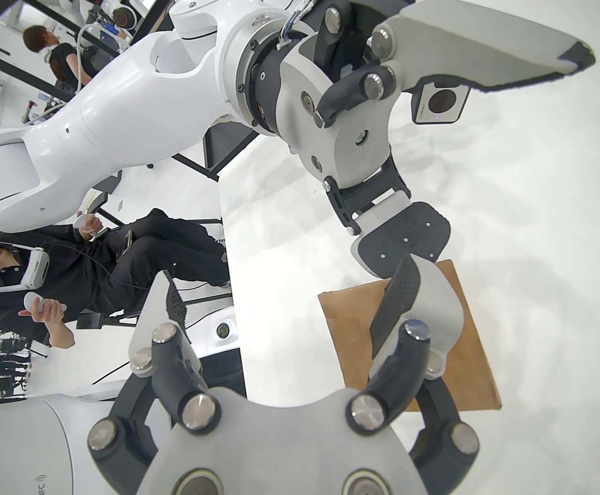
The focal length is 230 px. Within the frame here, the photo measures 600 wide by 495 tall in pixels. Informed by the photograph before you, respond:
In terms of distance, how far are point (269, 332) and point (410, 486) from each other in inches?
10.44

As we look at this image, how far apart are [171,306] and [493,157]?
10.92 inches

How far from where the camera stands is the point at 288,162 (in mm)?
343

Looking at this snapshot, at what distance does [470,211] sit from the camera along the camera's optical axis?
0.649ft

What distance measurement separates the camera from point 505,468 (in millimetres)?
146

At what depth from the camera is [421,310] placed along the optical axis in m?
0.074

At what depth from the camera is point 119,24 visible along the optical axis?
57.56 inches

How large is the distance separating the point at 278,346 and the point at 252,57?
0.290 m

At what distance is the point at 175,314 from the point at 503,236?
245 millimetres

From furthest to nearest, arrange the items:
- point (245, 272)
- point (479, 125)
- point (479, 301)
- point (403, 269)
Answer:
point (245, 272)
point (479, 125)
point (479, 301)
point (403, 269)

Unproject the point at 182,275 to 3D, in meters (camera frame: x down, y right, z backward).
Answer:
(0.121, -0.432, -0.875)

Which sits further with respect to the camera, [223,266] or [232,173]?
[223,266]

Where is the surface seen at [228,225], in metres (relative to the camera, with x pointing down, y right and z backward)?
(-0.033, -0.114, -0.395)

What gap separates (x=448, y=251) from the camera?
0.202 metres

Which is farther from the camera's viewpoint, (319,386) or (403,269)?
(319,386)

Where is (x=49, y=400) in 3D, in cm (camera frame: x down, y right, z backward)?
(24.2, -38.1, -32.1)

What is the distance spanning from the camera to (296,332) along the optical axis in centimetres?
27.4

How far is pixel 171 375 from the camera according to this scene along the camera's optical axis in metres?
0.067

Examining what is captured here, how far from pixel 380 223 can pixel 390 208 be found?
1.3cm

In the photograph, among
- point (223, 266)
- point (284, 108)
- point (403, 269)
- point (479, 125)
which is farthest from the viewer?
point (223, 266)

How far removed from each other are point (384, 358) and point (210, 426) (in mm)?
53

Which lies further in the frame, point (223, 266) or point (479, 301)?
point (223, 266)

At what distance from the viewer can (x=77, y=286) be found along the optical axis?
82.3 cm
